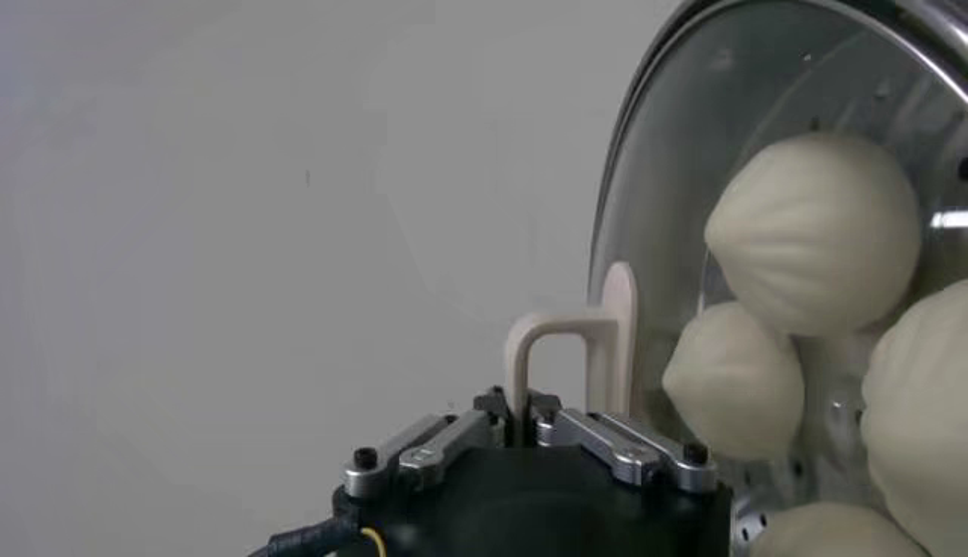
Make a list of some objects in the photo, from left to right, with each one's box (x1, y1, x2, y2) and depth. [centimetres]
1. white steamed bun: [662, 303, 805, 460]; 21.9 cm
2. white steamed bun: [705, 133, 920, 336]; 16.6 cm
3. white steamed bun: [861, 280, 968, 557]; 11.3 cm

